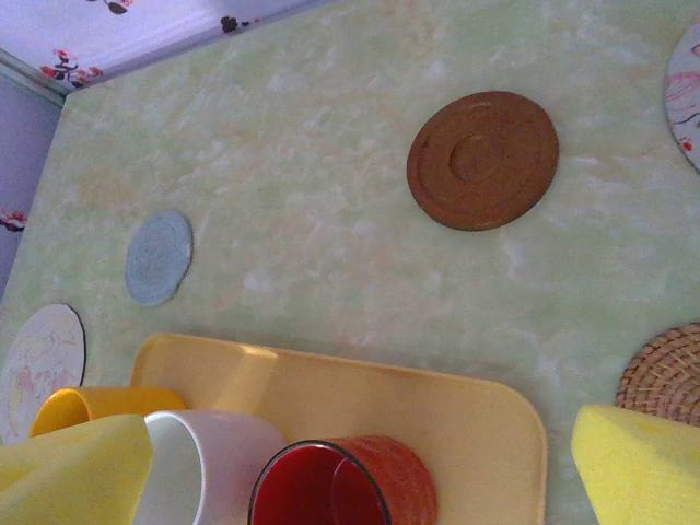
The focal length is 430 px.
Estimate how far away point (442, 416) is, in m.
0.283
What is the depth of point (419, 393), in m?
0.294
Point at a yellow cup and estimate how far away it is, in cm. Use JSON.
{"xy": [69, 407], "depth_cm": 34.5}
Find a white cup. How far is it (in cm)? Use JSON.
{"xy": [212, 454], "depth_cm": 24.9}
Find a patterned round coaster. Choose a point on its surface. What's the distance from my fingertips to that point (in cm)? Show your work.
Where the fingertips would meet: at (361, 430), depth ≈ 9.3 cm
Patterned round coaster: at (159, 256), depth ≈ 46.8 cm
Ahead = object depth - fingertip depth = 46.8 - 9.3 = 37.5 cm
Right of the fingertips ≈ -21.6 cm
Down from the fingertips ≈ -4.4 cm
Distance = √(ahead² + right² + down²) = √(37.5² + (-21.6)² + (-4.4)²) = 43.5 cm
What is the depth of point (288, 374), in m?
0.349
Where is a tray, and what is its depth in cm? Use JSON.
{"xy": [475, 431], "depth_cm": 27.1}
